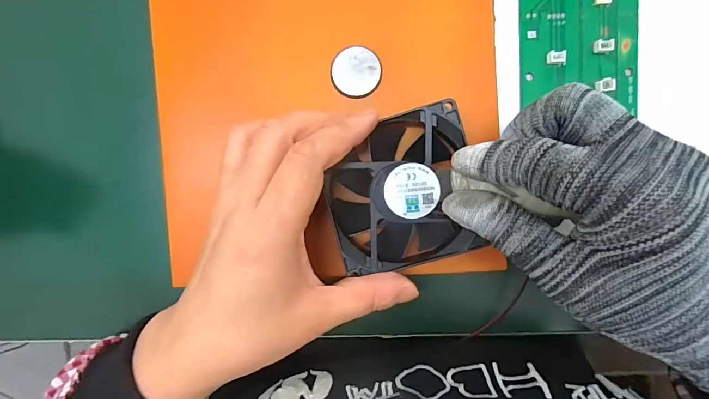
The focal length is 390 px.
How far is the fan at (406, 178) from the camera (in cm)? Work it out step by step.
Endpoints: (382, 120), (422, 264)
True size ≈ 8.0 cm
Size in pixels = √((422 − 382)² + (264 − 120)²) = 149 px
Distance from the camera = focal length × true size ÷ size in pixels = 390 × 8.0 ÷ 149 = 20.9 cm
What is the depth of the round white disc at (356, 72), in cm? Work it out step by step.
Endpoints: (356, 45), (356, 99)
True size ≈ 3.1 cm
Size in pixels = 99 − 45 = 54 px
Distance from the camera = focal length × true size ÷ size in pixels = 390 × 3.1 ÷ 54 = 22.4 cm
